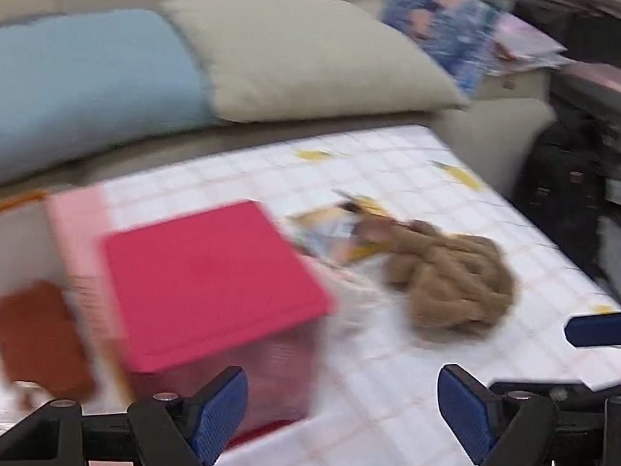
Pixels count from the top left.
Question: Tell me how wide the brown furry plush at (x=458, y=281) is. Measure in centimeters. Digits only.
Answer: 12

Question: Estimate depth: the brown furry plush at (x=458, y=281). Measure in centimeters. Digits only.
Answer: 40

